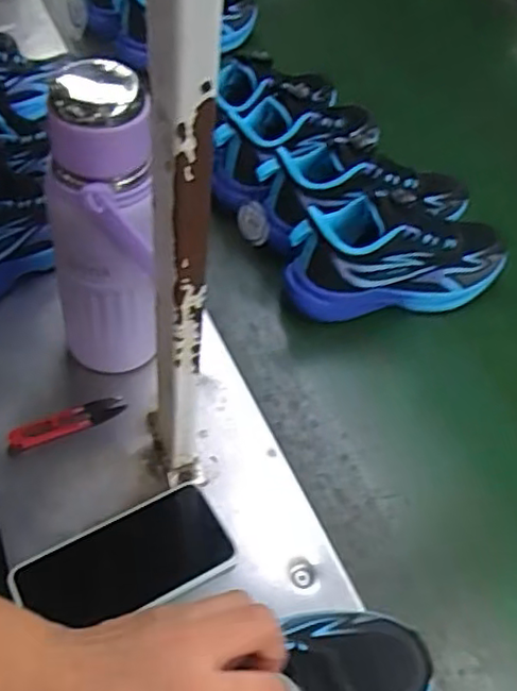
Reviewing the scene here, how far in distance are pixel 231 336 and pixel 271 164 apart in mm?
186

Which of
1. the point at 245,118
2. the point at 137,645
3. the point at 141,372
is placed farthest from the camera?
the point at 245,118

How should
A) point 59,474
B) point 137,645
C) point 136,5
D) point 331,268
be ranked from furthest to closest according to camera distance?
point 136,5
point 331,268
point 59,474
point 137,645

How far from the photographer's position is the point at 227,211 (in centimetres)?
78.9

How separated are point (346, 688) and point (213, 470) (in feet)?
0.69

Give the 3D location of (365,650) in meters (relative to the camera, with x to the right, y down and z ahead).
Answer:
(0.069, 0.196, 0.429)

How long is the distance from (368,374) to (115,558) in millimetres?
399

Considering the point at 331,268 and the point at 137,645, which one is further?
the point at 331,268

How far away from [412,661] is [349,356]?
1.329 ft

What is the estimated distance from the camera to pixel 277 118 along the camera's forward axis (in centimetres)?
78.3

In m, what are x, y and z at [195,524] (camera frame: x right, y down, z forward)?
(-0.049, 0.139, 0.512)

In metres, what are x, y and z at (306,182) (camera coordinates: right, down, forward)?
(0.048, -0.169, 0.718)

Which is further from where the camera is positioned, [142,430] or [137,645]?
[142,430]

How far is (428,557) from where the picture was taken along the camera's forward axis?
0.81 metres

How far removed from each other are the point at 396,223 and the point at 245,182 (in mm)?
193

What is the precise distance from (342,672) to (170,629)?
5.83 inches

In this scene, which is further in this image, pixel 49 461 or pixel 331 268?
pixel 331 268

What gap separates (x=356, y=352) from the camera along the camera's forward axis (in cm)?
78.1

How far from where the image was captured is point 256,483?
0.56 m

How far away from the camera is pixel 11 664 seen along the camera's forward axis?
293mm

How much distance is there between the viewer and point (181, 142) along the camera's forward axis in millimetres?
311

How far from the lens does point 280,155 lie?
2.340ft

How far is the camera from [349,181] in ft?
2.33
